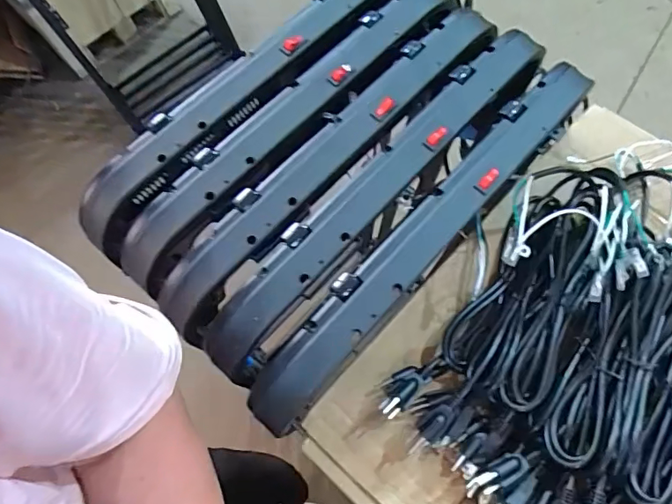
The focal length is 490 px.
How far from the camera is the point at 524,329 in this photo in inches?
19.23

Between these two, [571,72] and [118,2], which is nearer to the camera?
[571,72]

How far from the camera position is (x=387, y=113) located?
1.582 feet

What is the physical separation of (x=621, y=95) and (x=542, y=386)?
5.409 feet

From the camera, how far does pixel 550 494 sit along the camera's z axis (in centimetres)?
43.1

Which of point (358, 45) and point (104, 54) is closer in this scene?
point (358, 45)

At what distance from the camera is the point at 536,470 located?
0.45m

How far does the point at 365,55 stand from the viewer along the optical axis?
20.57 inches

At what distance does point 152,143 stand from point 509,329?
402mm

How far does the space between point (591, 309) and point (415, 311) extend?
182mm

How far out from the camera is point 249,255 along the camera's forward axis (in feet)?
1.47

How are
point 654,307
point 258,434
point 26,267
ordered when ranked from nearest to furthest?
point 26,267, point 654,307, point 258,434

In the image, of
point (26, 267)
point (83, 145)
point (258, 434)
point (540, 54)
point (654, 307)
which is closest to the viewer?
point (26, 267)

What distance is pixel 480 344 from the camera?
0.50 m

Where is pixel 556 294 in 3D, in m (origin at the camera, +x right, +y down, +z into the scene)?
(0.223, 0.043, 0.482)

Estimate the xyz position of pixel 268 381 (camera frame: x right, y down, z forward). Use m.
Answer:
(-0.054, 0.106, 0.409)

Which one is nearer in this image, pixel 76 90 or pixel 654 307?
pixel 654 307

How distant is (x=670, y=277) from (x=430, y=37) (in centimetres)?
34.9

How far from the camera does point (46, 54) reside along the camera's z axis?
2044 millimetres

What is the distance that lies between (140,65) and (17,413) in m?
2.13

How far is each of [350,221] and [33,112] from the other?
2.08 metres

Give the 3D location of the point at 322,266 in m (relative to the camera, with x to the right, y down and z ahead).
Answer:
(-0.011, 0.012, 0.425)

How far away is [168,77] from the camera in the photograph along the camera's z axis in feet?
6.48
